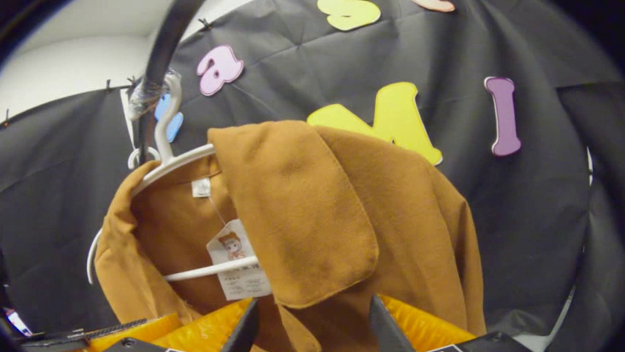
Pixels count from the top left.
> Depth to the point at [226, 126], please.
74.6 centimetres
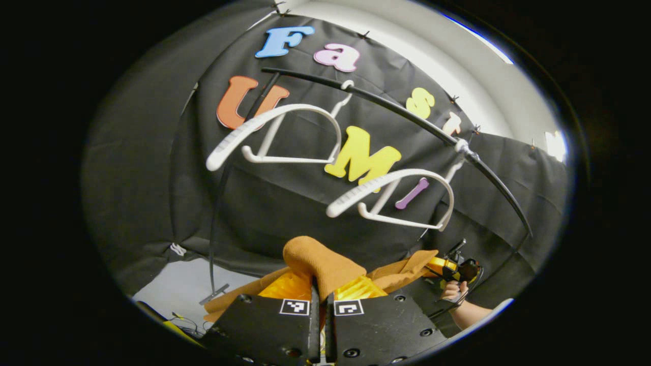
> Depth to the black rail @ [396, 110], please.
20.5 centimetres
